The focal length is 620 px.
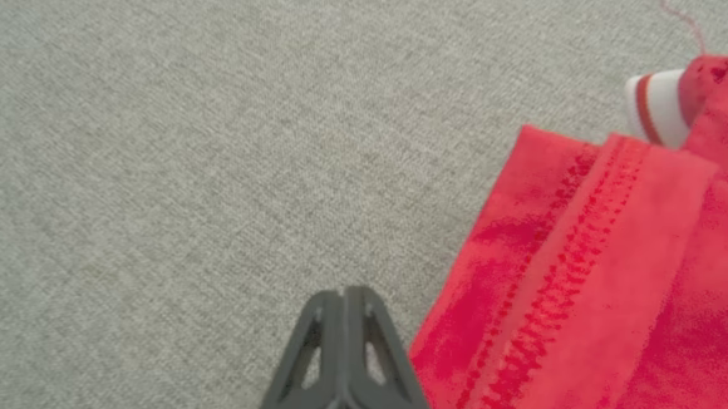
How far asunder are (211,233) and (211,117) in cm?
4.2

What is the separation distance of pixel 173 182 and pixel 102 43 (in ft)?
0.233

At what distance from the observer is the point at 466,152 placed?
17.4 centimetres

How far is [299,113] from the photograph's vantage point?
18.5 centimetres

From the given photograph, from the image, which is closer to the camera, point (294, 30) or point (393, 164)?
point (393, 164)

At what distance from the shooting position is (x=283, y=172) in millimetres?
171

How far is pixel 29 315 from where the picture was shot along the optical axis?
0.151m

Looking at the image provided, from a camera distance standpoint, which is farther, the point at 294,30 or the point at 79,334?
the point at 294,30

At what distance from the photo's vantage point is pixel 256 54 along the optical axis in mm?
202

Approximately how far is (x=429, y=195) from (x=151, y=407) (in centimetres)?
8.7

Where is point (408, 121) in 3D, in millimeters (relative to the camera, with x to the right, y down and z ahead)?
(13, -23, 182)

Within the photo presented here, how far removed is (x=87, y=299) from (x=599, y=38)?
174 mm

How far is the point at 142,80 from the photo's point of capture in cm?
19.7

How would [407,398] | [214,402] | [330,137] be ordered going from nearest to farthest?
1. [407,398]
2. [214,402]
3. [330,137]

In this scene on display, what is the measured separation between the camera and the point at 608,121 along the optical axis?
18.4 cm

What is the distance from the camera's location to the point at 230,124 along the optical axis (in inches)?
7.20

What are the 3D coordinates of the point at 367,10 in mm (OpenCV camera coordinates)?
(1, -65, 216)

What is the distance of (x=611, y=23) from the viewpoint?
0.706 feet

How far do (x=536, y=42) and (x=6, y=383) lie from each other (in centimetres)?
18.2

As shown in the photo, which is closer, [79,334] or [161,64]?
[79,334]

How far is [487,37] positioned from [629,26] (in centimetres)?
4.8

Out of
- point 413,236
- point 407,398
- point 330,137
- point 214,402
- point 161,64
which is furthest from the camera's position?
point 161,64

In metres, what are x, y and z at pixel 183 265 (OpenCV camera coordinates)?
(-0.046, 0.016, 0.155)
